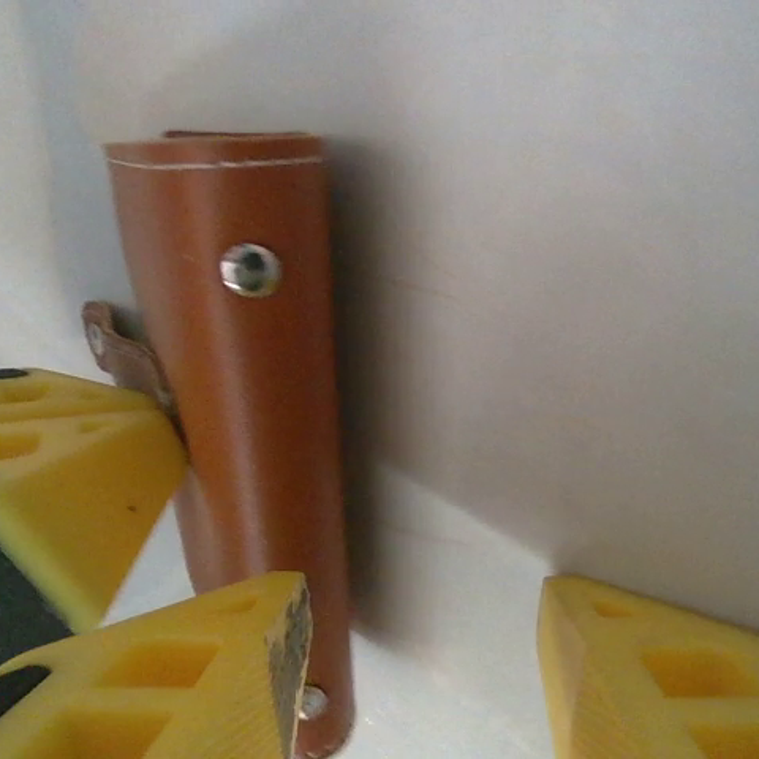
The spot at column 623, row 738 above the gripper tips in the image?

no

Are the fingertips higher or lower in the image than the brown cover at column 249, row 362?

lower

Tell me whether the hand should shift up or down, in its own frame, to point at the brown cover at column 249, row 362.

up

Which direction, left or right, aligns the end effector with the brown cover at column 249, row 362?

left

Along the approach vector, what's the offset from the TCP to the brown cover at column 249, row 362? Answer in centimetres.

1.1

